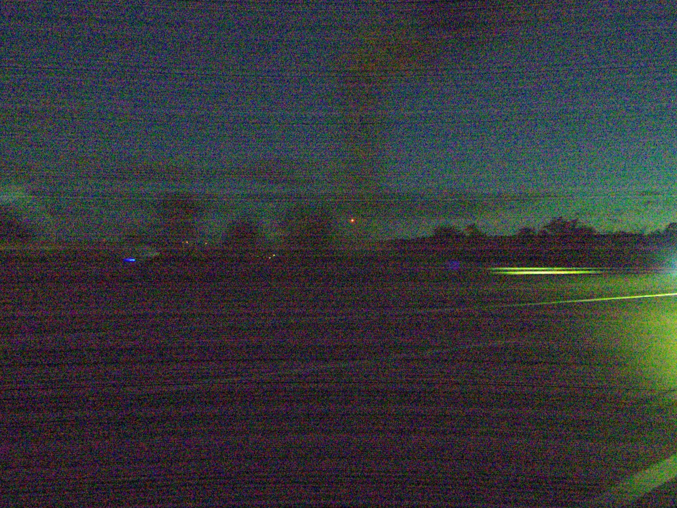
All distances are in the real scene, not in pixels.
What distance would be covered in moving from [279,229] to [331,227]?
4.98 meters

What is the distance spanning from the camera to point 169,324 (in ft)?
27.8

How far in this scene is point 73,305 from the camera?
8.18 meters

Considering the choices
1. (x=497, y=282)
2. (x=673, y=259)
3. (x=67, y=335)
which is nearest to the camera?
(x=67, y=335)

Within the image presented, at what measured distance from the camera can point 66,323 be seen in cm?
799

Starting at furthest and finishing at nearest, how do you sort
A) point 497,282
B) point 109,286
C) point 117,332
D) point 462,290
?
point 497,282
point 462,290
point 109,286
point 117,332

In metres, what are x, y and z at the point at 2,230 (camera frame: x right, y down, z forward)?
(-22.36, -1.51, 27.28)

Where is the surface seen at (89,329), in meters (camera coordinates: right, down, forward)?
(-4.79, 1.38, 7.90)

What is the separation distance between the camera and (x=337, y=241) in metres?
41.2

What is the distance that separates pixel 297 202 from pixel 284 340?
32.9m

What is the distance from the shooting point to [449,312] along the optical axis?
11370 mm

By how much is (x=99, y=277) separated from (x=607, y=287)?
2047 cm

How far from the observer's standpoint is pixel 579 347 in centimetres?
727

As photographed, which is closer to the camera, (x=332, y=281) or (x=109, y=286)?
(x=109, y=286)

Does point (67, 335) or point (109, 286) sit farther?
point (109, 286)

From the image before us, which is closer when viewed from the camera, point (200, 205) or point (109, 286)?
point (109, 286)

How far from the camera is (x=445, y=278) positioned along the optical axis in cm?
1361

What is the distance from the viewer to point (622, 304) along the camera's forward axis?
14.3 metres

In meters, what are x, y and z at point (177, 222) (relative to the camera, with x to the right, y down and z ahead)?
(-13.54, -2.50, 34.63)

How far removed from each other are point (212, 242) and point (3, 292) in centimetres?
2536

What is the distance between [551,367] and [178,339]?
5.87 meters

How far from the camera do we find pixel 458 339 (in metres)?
7.76

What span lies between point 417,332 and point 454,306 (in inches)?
183
